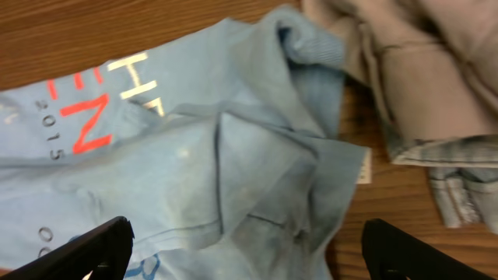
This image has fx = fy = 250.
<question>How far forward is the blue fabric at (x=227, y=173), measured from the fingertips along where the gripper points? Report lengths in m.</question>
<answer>0.079m.</answer>
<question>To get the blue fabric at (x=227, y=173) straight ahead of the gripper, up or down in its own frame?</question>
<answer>Down.</answer>
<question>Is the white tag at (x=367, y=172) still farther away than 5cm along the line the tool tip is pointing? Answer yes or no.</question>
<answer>Yes.</answer>
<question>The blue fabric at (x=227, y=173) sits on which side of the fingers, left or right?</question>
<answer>Left.</answer>
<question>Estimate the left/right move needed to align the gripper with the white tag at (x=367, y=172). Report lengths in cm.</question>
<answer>Right: 8.5cm.</answer>
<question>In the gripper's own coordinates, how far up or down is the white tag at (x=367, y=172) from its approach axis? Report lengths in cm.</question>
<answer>Down: 2.4cm.</answer>
